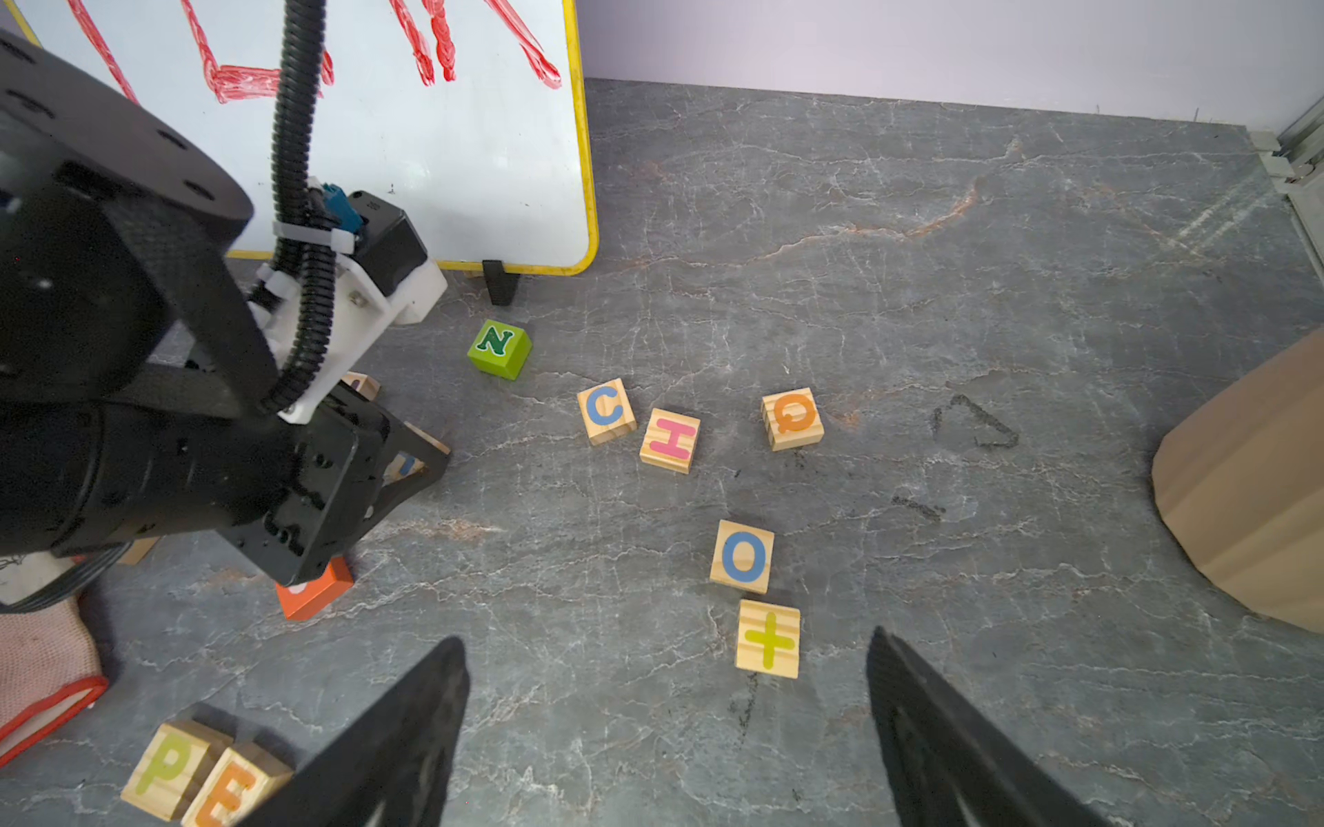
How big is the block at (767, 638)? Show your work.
Physical size ≈ 3.0 cm
Edge pixels: (738, 636), (799, 641)
Size in the image = √((799 - 738)² + (641 - 636)²) = 61 px
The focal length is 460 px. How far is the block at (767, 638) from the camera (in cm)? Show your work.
Depth = focal length × physical size / size in the image = 460 × 3.0 / 61 = 22.6 cm
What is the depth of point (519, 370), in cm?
31.5
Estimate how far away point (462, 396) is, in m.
0.313
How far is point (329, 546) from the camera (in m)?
0.193
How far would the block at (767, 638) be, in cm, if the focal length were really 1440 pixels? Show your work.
Depth = focal length × physical size / size in the image = 1440 × 3.0 / 61 = 70.8 cm
